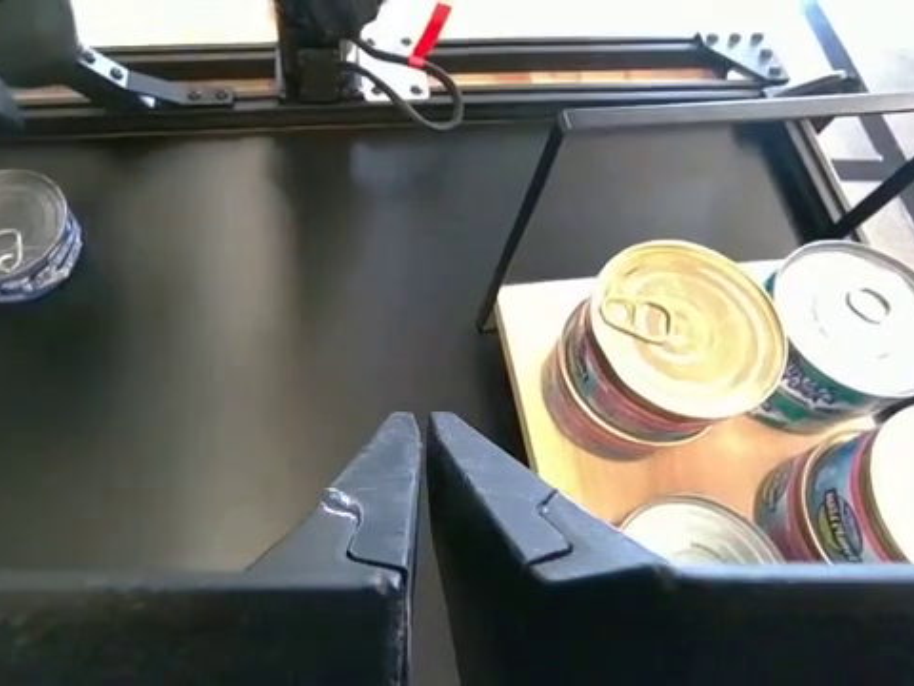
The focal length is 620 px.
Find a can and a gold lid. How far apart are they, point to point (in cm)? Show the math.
Can: pixel (2, 231), depth ≈ 39.2 cm
Gold lid: pixel (688, 330), depth ≈ 27.4 cm
Difference across the image ≈ 38.1 cm
Depth difference = 39.2 - 27.4 = 11.8 cm
Straight-line distance = √(difference across the image² + depth difference²) = √(38.1² + 11.8²) = 39.9 cm
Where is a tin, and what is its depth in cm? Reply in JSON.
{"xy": [684, 524], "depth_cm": 27.2}
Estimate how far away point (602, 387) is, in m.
0.277
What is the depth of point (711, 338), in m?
0.272
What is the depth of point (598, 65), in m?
0.519
